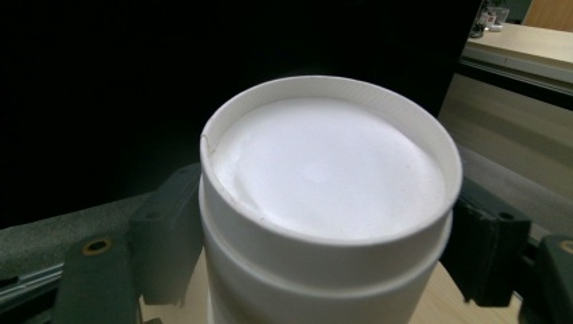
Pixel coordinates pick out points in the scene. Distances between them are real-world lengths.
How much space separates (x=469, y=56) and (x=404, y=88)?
511mm

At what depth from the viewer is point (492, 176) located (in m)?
1.632

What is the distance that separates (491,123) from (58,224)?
7.056 feet

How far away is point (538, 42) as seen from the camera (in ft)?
4.201

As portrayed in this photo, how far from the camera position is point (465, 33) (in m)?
1.013

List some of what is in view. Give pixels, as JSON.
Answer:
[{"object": "top cup", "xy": [325, 203]}]

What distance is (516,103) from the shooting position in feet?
4.042

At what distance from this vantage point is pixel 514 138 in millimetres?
1272

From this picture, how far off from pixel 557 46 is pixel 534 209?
0.746 m

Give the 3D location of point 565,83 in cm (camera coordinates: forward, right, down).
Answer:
(104.3, 99.8, -28.0)

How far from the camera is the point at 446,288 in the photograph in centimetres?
43.7

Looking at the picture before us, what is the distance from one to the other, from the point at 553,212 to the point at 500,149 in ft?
1.401

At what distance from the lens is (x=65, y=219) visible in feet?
4.938

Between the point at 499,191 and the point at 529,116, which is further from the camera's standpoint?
the point at 499,191

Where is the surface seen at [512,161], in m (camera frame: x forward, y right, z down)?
(1.296, 1.009, 0.000)

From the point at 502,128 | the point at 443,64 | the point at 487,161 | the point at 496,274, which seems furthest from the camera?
the point at 487,161

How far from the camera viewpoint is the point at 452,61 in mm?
1057

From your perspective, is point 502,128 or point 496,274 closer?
point 496,274
